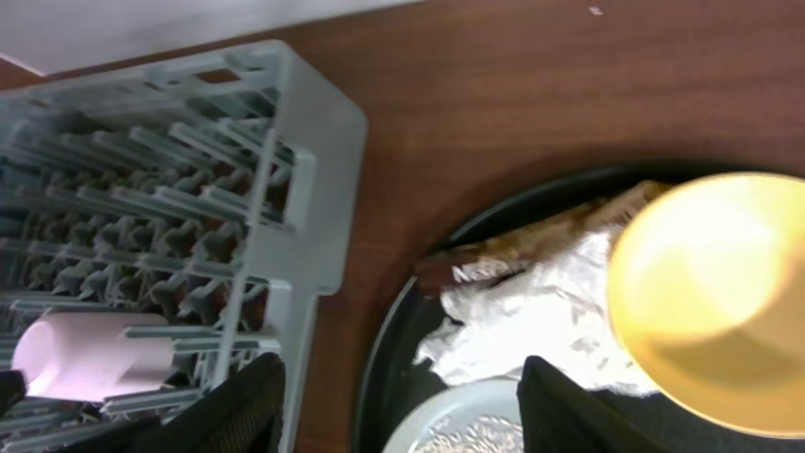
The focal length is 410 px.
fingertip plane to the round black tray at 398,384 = 0.149 meters.
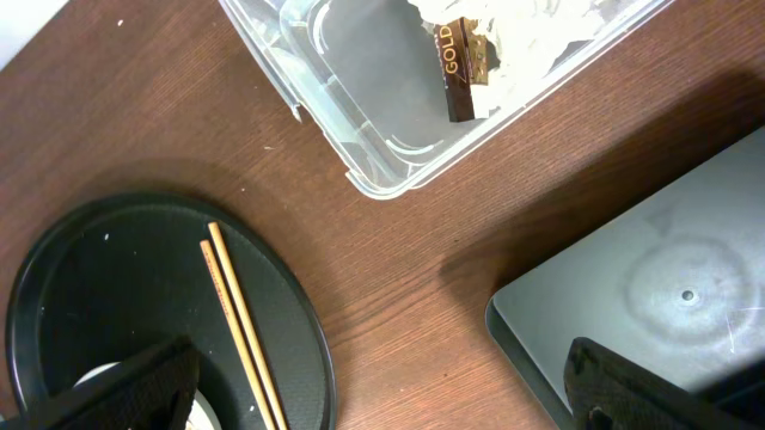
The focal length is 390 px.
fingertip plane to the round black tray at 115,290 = 0.250 meters.
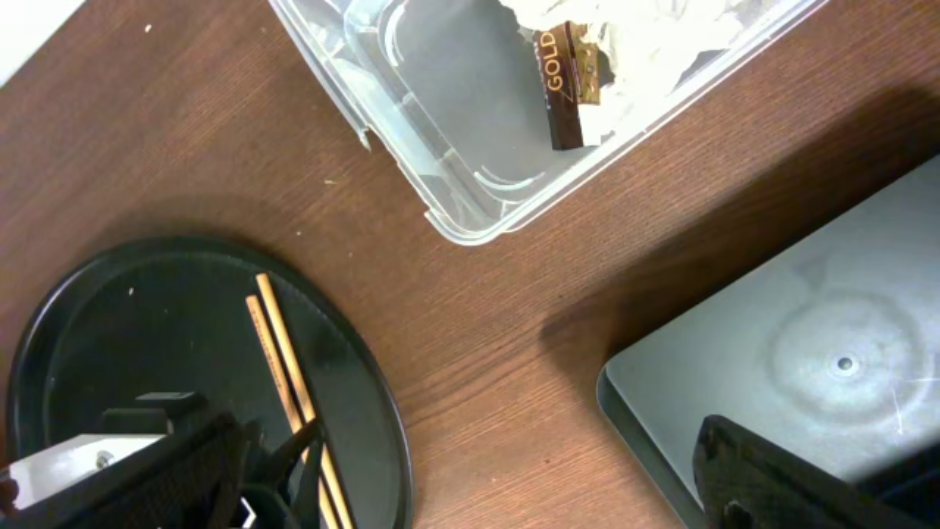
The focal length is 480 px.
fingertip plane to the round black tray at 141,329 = 0.257 meters.
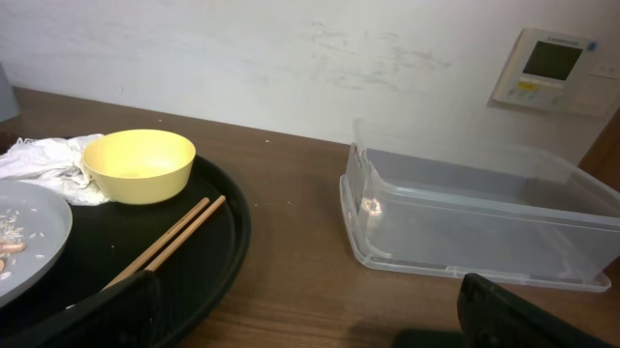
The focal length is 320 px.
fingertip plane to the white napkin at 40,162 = 0.239 meters.
